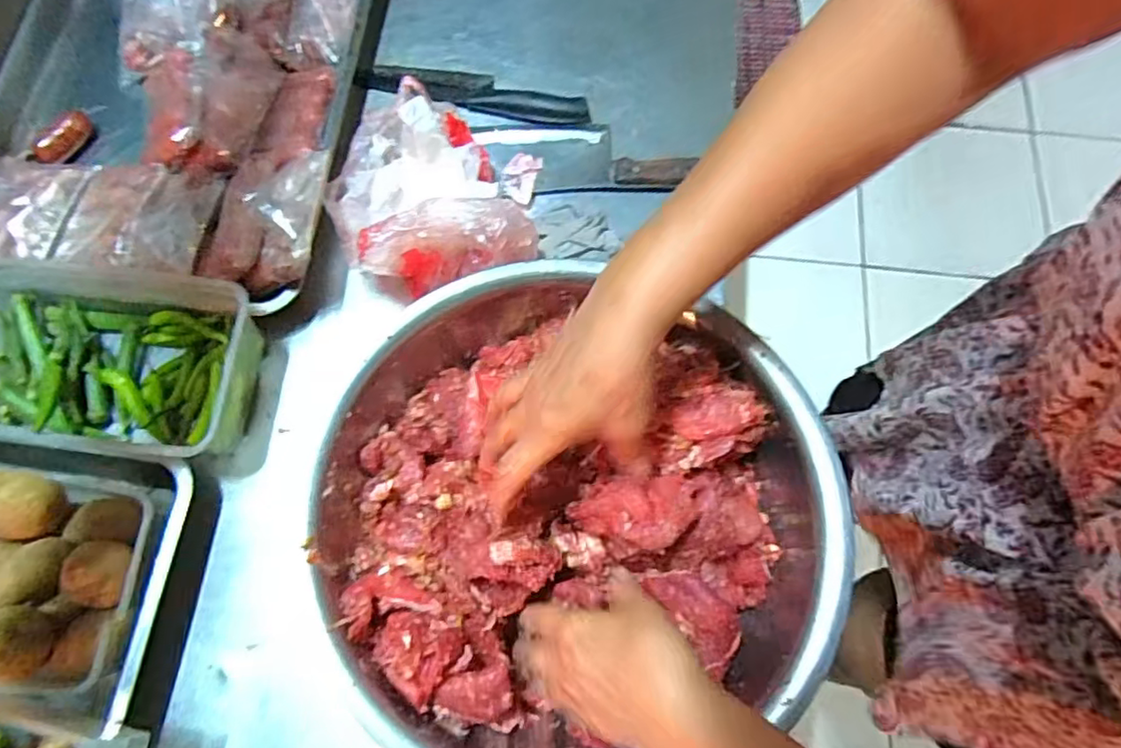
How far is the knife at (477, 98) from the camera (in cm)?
67.0
